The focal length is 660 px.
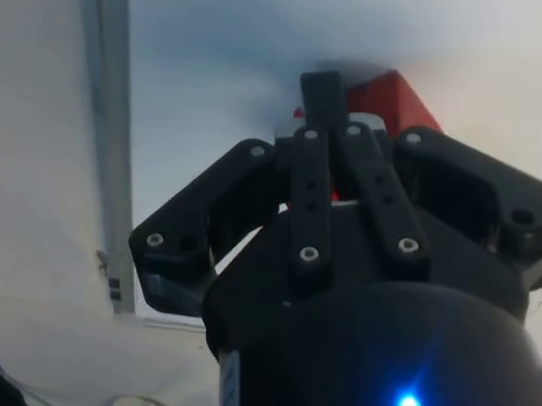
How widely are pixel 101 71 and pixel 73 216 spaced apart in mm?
152

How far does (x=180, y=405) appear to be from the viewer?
809mm

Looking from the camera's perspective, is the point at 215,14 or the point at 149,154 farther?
the point at 149,154

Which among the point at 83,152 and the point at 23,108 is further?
the point at 83,152

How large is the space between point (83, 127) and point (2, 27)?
0.069 metres

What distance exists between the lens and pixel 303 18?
251 millimetres

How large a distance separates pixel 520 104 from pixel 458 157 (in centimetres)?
12.3

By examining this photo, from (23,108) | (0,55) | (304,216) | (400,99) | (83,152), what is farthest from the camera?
(83,152)

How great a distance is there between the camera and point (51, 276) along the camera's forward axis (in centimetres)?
50.4

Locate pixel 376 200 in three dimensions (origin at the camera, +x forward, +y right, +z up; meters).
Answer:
(0.154, 0.024, 0.001)

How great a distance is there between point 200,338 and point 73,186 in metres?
0.258

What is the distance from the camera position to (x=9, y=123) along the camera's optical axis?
13.11 inches

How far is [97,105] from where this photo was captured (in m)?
0.309

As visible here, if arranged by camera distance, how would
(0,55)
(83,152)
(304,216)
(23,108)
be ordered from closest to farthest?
(304,216) → (0,55) → (23,108) → (83,152)

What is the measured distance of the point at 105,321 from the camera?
58.2 centimetres

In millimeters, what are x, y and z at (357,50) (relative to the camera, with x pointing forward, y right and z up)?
(264, 34, 60)

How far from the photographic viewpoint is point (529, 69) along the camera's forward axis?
26.7 centimetres

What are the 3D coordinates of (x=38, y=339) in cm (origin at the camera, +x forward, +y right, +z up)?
(64.4, -22.7, -13.4)

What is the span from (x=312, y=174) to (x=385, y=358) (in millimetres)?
64

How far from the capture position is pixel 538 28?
0.249 metres

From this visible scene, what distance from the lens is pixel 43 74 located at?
29.7 centimetres

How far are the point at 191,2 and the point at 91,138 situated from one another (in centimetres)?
11.6

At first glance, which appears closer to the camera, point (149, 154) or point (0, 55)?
point (0, 55)
